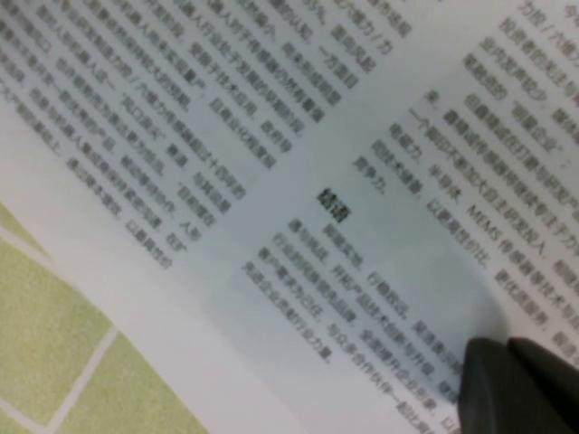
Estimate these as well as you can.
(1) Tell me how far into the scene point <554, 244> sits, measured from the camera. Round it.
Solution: about 12 centimeters
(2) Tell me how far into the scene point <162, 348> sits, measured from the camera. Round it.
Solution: about 14 centimeters
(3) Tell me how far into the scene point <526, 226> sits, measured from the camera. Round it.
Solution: about 12 centimeters
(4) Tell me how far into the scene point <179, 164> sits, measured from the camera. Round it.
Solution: about 13 centimeters
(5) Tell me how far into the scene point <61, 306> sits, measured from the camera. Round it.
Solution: about 15 centimeters
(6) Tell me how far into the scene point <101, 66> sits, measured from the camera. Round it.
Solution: about 14 centimeters
